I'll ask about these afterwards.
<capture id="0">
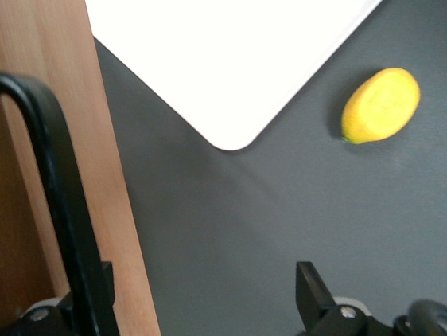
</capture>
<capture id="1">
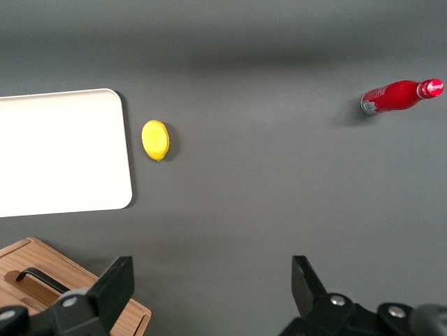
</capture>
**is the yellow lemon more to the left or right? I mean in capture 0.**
right

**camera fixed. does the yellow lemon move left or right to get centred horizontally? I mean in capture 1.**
right

